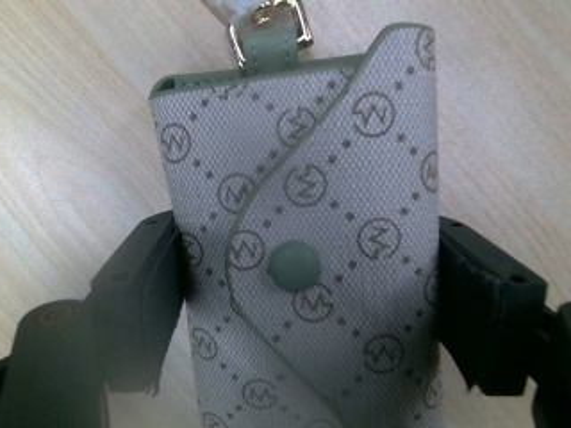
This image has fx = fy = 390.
The gold buckle at (304,25) sits 3.5 inches from the camera.
The grey fabric key pouch at (306,259) is at a depth of 2.7 inches.
From the look of it, pixel (452,370) is 4.3 inches from the camera.
The camera sees pixel (498,179) at a depth of 4.0 inches.
Of the two, pixel (382,270) and pixel (521,106), the farther is pixel (521,106).
Relative to the camera, pixel (407,259) sits at a depth of 2.8 inches.
Along the camera's viewing axis, pixel (405,222) is 2.7 inches out.
Seen from the camera, pixel (359,59) lies at a depth of 2.7 inches.
